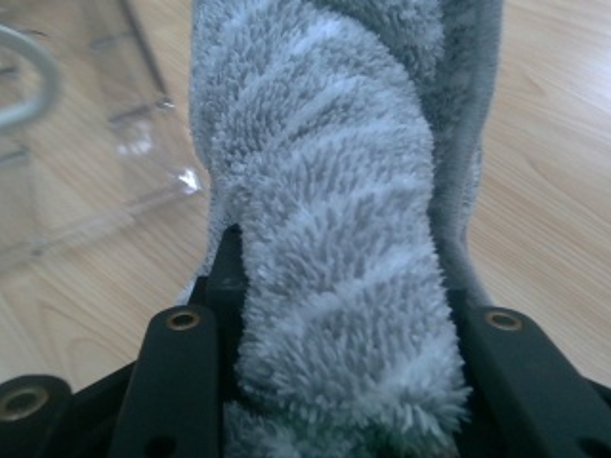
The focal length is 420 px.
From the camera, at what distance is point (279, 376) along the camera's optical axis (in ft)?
0.227

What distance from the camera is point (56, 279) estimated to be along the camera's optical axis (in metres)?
0.217

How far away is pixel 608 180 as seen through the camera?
234mm

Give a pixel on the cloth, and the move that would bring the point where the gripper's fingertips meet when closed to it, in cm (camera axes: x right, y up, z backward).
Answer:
[335,172], offset (0.3, 1.6, 3.9)

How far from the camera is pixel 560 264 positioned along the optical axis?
8.43 inches

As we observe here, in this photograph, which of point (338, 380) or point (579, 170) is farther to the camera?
point (579, 170)

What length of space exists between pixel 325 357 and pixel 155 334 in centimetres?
2.8

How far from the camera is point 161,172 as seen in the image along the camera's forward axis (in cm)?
24.5

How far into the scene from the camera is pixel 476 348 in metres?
0.069

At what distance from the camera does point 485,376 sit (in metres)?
0.064

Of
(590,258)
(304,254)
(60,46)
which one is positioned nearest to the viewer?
(304,254)

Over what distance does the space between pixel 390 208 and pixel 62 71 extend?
30.3cm

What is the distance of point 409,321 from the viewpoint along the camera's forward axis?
6.9 cm

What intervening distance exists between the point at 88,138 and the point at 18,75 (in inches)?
3.53

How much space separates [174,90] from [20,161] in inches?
4.26

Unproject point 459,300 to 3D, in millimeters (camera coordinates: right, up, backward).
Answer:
(28, -13, -79)

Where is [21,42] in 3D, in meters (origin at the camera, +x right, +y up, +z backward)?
(-0.214, 0.141, -0.298)

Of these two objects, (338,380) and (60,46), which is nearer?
(338,380)
